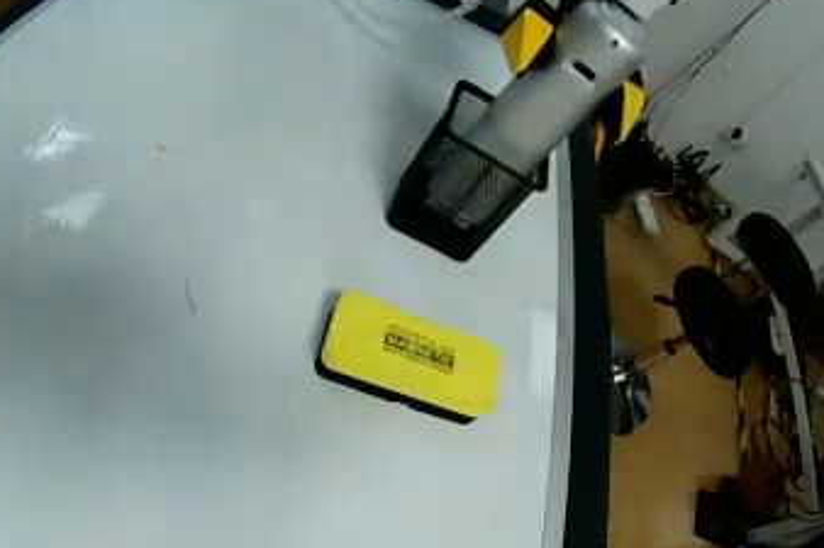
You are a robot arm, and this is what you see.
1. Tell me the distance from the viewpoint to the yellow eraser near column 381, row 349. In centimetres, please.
29.6 centimetres
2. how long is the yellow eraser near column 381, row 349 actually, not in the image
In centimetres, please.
10.9 centimetres
